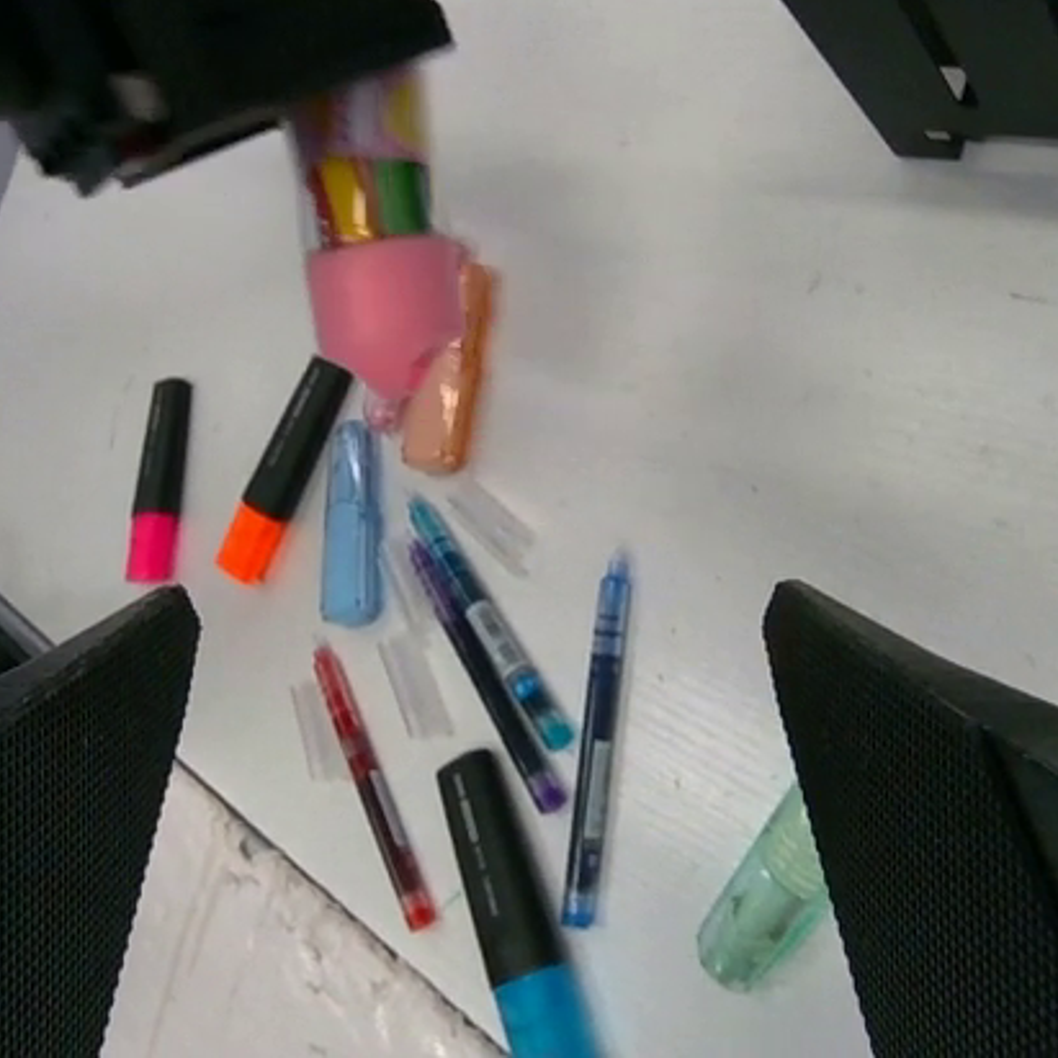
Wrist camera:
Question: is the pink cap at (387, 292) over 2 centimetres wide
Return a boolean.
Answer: true

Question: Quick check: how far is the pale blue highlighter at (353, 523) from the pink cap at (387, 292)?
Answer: 6.5 inches

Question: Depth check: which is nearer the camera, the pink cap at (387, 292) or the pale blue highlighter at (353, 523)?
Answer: It's the pink cap.

